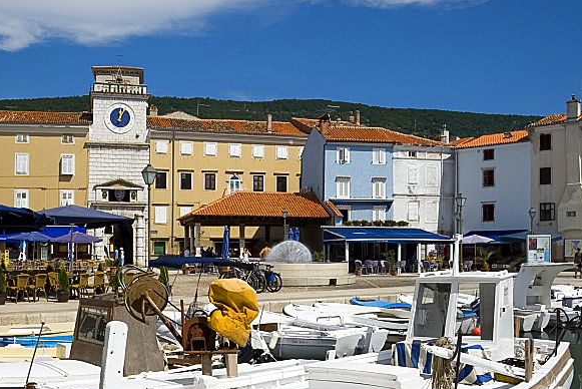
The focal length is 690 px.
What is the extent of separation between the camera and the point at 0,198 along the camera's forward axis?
142 feet

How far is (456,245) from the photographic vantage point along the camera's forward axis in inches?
410

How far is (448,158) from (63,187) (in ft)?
86.1

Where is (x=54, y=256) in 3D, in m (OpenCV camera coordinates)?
(-14.41, 3.75, 41.25)

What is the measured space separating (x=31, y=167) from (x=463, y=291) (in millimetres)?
29248

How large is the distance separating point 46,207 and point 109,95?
27.1 feet

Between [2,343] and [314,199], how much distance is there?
103 feet

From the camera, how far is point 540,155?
46.2 metres

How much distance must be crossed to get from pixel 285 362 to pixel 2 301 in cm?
1413

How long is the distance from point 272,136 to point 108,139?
11.5 meters

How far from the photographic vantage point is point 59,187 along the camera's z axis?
43.9 meters

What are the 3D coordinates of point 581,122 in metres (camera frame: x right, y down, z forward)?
(18.02, -4.40, 44.32)

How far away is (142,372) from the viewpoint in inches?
346

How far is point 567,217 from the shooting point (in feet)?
145

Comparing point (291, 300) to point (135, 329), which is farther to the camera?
point (291, 300)

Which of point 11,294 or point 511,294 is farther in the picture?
point 11,294

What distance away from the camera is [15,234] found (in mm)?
34539

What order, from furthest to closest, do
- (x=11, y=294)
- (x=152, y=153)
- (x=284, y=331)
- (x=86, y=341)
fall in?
(x=152, y=153), (x=11, y=294), (x=284, y=331), (x=86, y=341)

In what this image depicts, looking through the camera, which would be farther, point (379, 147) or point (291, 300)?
point (379, 147)

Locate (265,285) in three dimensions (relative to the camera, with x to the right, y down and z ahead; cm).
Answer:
(-103, 370, 2792)

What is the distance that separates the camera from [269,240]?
44640mm

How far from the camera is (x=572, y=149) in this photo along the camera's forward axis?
146ft

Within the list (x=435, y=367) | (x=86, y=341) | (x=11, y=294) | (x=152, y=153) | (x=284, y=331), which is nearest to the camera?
(x=435, y=367)
